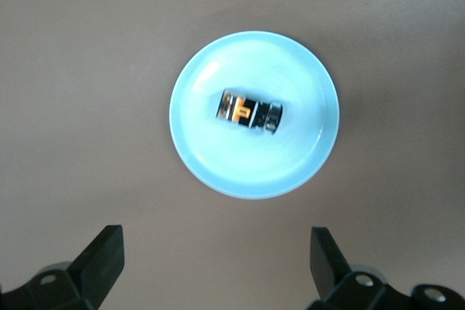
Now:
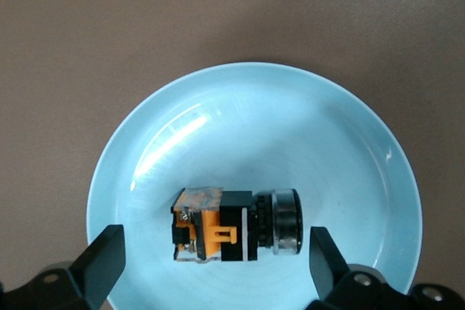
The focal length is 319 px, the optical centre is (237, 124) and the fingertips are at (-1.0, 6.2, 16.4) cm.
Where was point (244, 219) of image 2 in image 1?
[255, 107]
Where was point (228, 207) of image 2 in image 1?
[249, 100]
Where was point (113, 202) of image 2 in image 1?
[187, 87]
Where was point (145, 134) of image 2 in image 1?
[209, 58]
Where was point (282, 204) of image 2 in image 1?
[274, 109]
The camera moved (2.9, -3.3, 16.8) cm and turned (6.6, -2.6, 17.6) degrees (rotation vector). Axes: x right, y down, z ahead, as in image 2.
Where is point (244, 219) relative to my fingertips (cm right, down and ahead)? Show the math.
In image 1: (255, 107)
Lens distortion: small
Without the rotation = (255, 107) rotated by (-6.6, 2.6, -17.6) degrees = (269, 136)
Shift in y = 136 − 219 = -83 px
Pixels from centre = 136 − 124 = 12 px
Depth = (focal length × move down − pixels from centre × move ahead) ÷ shift = (319 × (-3.3) − 12 × 16.8) ÷ (-83) = (-1052.7 − 201.6) ÷ (-83) = -1254.3 ÷ (-83) = 15.1 cm
Right of the camera = (x − centre x) × depth ÷ focal length = (244 − 237) × 15.1 ÷ 319 = 0.3 cm
Down from the camera = (y − centre y) × depth ÷ focal length = (219 − 124) × 15.1 ÷ 319 = 4.5 cm
From the fingertips = (right, down, depth) − fingertips = (0.3, 4.5, 15.1) − (-1.0, 6.2, 16.4) = (1.3, -1.7, -1.3) cm
Is that point where the fingertips would close? maybe
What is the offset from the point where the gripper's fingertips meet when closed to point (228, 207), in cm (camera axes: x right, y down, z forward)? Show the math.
In image 1: (249, 100)
Lens distortion: small
Without the rotation = (249, 100) rotated by (-6.6, 2.6, -17.6) degrees = (261, 132)
Shift in y = 132 − 207 = -75 px
Pixels from centre = 132 − 124 = 8 px
Depth = (focal length × move down − pixels from centre × move ahead) ÷ shift = (319 × (-3.3) − 8 × 16.8) ÷ (-75) = (-1052.7 − 134.4) ÷ (-75) = -1187.1 ÷ (-75) = 15.8 cm
Right of the camera = (x − centre x) × depth ÷ focal length = (228 − 237) × 15.8 ÷ 319 = -0.4 cm
Down from the camera = (y − centre y) × depth ÷ focal length = (207 − 124) × 15.8 ÷ 319 = 4.1 cm
From the fingertips = (right, down, depth) − fingertips = (-0.4, 4.1, 15.8) − (-1.0, 6.2, 16.4) = (0.6, -2.1, -0.6) cm
Is that point where the fingertips would close? no
